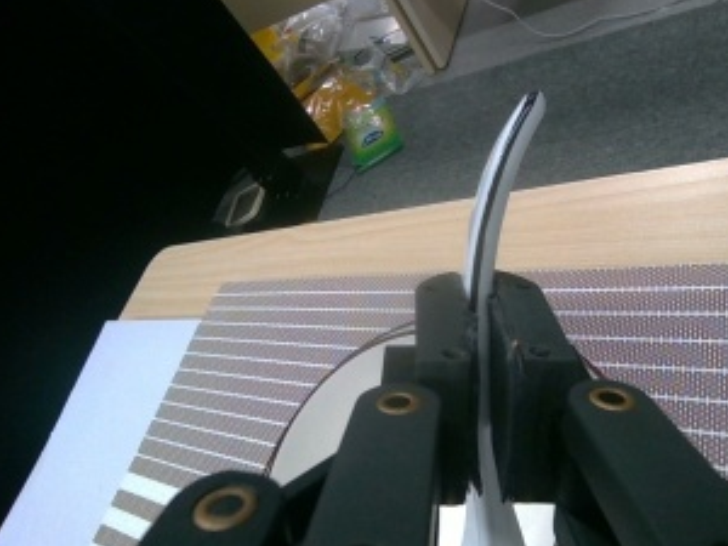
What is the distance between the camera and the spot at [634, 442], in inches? about 2.3 inches
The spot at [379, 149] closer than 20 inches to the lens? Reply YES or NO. NO
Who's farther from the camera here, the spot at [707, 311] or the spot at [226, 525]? the spot at [707, 311]
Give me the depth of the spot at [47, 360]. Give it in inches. about 43.6 inches
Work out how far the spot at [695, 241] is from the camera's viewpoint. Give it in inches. about 9.9 inches
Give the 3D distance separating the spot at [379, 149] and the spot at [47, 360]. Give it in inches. about 38.2 inches
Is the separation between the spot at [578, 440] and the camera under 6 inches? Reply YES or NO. YES
